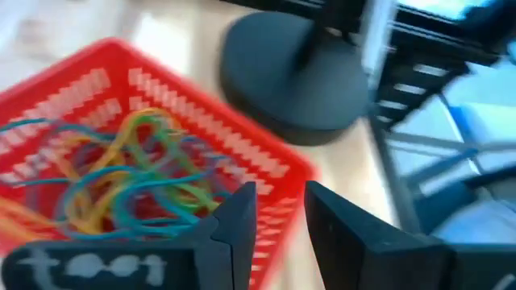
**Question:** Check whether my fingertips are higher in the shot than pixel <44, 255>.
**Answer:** yes

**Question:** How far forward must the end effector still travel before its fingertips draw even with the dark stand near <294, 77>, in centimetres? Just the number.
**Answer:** 14.3

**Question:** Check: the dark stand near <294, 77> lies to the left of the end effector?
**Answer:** no

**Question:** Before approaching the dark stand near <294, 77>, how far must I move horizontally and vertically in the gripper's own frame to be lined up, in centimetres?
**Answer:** right 2.0; up 3.5

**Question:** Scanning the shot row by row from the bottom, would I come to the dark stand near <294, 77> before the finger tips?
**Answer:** no

